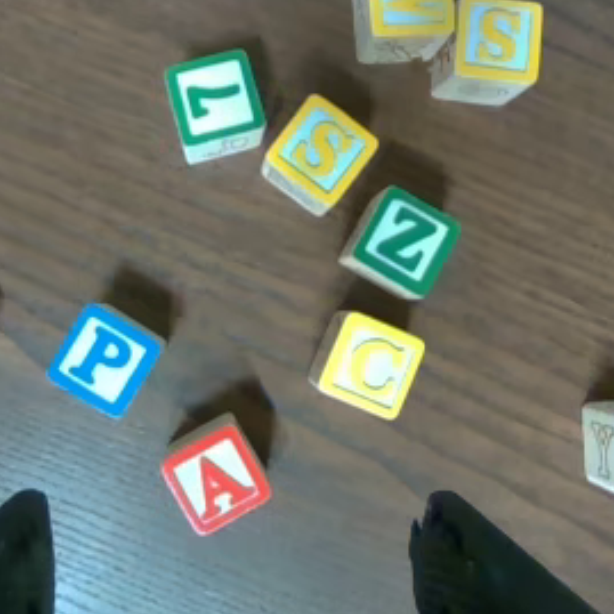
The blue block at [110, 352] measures 3.1 cm across.
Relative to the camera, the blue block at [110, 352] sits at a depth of 25.6 cm.
